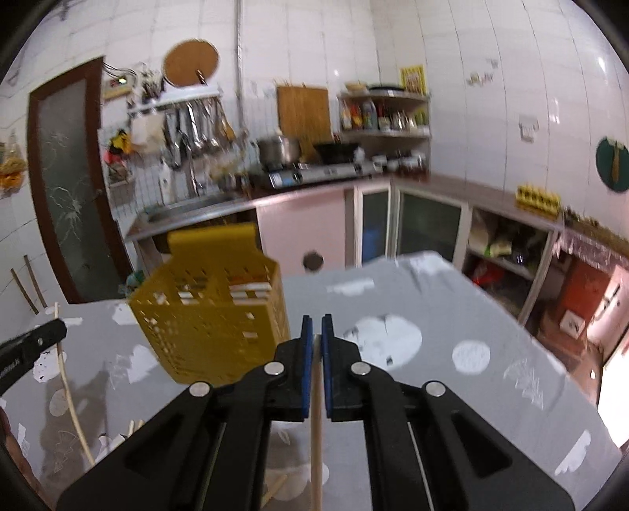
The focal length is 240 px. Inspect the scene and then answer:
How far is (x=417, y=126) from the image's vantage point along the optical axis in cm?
157.4

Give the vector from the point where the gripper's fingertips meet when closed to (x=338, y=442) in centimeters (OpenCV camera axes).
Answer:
(2.1, 13.8, 5.0)

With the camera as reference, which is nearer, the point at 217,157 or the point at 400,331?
the point at 400,331

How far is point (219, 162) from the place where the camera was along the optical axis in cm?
134.8

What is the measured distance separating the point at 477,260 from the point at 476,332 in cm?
129.3

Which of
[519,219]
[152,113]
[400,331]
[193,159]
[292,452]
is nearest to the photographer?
[292,452]

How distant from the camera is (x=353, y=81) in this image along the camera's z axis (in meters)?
1.65

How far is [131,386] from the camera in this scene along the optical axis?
218mm

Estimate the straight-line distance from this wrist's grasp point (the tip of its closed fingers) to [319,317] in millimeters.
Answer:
221

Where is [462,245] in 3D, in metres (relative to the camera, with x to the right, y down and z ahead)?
(0.822, -0.069, 1.180)

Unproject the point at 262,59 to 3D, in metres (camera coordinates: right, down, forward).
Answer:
(-0.365, -1.369, 1.220)

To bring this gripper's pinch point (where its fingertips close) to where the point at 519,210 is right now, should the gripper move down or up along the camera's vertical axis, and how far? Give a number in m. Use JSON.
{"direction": "up", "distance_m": 0.269}

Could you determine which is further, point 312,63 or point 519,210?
point 312,63

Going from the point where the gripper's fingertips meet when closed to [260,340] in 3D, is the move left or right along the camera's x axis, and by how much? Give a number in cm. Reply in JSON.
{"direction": "left", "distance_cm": 4.8}

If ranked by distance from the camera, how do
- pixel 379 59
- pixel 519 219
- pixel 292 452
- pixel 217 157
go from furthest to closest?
1. pixel 379 59
2. pixel 217 157
3. pixel 519 219
4. pixel 292 452

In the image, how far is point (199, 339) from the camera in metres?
0.20

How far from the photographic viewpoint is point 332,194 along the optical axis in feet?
4.34

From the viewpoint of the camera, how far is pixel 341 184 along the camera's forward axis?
1.27 m

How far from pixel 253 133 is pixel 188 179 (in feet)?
1.71

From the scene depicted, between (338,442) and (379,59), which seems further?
(379,59)

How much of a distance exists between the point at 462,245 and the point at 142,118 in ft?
6.25

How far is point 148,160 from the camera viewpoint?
44.06 inches

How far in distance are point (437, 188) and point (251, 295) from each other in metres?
1.30

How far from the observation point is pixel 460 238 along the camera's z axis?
1180mm

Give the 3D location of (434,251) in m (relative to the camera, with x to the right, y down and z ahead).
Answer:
(0.736, -0.039, 1.372)

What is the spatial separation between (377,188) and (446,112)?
0.94 meters
